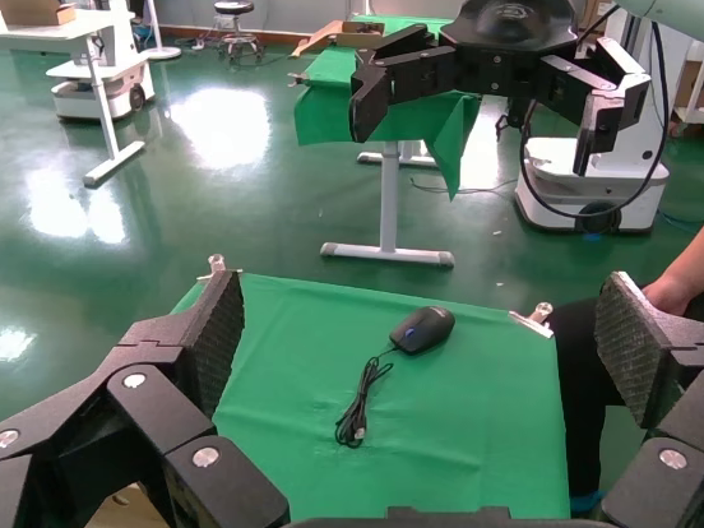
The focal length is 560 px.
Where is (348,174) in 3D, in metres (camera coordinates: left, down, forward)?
(0.013, -0.513, 3.170)

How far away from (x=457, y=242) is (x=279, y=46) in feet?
13.397

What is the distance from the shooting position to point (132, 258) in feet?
8.099

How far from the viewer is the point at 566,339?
0.824m

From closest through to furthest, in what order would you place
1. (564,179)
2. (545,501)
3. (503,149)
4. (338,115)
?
(545,501)
(338,115)
(564,179)
(503,149)

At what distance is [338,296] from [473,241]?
168.6 cm

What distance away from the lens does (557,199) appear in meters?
2.448

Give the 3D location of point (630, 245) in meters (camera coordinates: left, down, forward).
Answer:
(-1.287, -0.085, 2.476)

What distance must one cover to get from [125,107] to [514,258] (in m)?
2.906

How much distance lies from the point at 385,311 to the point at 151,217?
7.059ft

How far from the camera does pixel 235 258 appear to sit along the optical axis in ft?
8.077

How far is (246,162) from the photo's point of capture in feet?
10.809

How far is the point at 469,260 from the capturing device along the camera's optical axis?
2.376 m

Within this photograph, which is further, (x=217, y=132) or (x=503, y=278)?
(x=217, y=132)

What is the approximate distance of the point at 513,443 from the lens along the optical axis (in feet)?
2.238

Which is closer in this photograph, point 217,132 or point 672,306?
point 672,306

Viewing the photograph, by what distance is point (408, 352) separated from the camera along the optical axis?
809mm

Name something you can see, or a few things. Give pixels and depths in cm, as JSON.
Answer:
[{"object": "mouse", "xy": [422, 329], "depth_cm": 81.9}]
